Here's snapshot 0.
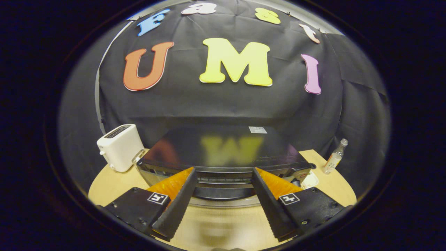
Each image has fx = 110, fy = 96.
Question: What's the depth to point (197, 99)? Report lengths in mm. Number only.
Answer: 482

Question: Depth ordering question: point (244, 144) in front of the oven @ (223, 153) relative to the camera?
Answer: no

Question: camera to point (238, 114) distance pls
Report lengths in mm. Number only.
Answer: 523

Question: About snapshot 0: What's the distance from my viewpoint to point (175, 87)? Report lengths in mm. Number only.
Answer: 446

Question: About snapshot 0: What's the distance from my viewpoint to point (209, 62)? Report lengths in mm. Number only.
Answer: 435

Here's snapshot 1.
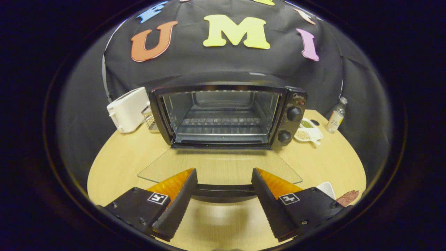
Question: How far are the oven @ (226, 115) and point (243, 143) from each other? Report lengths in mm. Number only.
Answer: 157

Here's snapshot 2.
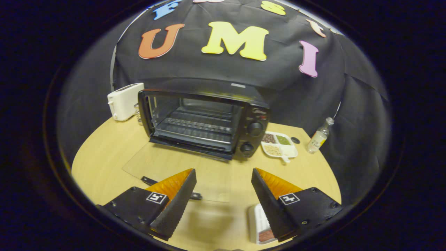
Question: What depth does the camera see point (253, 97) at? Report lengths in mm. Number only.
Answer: 267

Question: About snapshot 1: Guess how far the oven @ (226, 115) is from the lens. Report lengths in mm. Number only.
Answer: 397

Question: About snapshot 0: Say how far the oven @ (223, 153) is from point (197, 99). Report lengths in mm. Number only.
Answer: 361

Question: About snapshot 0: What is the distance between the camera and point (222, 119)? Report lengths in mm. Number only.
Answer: 520

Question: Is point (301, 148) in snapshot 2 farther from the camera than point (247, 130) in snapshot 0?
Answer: yes

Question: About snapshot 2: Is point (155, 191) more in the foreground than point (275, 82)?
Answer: yes

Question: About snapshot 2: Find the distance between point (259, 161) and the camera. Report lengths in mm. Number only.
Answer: 334

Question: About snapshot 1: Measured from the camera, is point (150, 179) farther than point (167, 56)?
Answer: no

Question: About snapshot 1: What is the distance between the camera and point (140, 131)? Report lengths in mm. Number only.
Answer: 375

